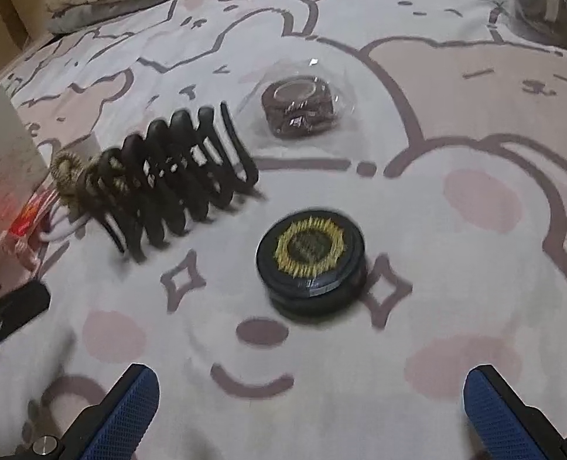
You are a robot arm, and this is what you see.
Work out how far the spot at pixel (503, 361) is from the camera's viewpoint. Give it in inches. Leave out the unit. 4.6
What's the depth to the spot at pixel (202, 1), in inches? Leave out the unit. 21.7
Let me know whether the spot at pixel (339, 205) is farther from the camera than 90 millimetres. Yes.
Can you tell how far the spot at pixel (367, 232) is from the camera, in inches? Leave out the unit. 6.9
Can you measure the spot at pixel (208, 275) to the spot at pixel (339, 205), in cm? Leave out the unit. 7.8
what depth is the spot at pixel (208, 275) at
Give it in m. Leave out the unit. 0.181
